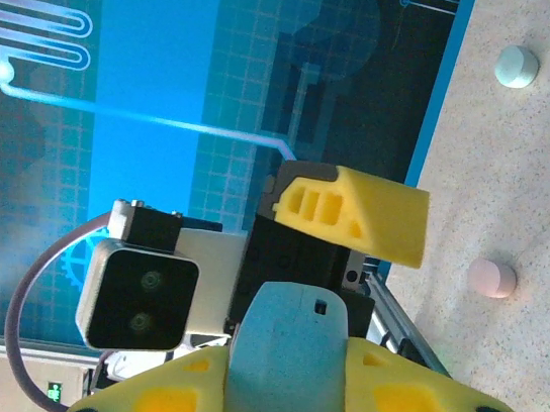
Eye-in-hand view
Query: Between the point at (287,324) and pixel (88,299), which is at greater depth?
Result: pixel (88,299)
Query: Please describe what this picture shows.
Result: The picture shows yellow, black and blue gripper parts and a camera-like device above a blue grid-patterned surface, beside a pale speckled surface holding two small round objects.
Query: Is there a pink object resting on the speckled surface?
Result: Yes, there is.
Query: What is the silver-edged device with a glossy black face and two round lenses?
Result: It appears to be a camera module.
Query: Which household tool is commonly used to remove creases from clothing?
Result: An iron
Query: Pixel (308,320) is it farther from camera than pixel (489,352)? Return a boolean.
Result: false
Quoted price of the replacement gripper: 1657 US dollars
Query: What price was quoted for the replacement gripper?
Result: 1657 US dollars
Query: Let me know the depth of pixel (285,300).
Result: 95 millimetres
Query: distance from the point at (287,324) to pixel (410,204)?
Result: 56 millimetres
